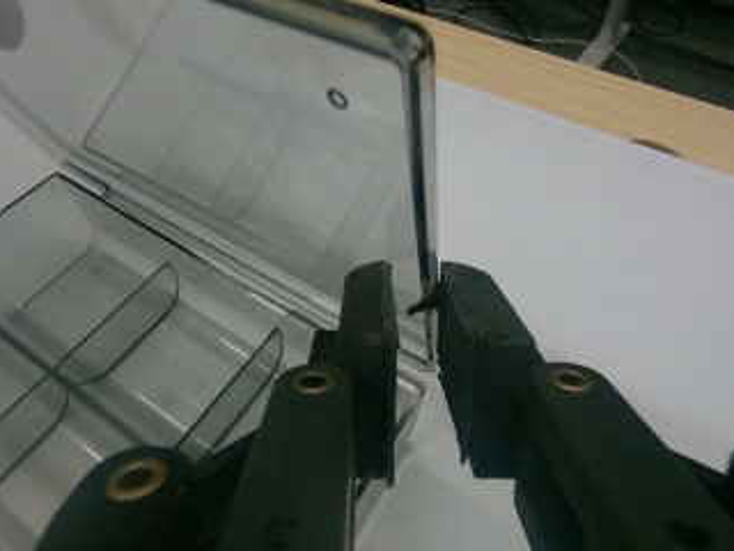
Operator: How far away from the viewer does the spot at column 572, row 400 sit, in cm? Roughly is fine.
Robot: 7 cm
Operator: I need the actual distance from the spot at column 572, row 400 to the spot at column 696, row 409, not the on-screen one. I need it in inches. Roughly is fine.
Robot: 7 in
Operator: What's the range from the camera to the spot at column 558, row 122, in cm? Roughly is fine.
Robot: 29 cm
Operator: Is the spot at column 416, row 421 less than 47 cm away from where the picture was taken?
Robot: yes
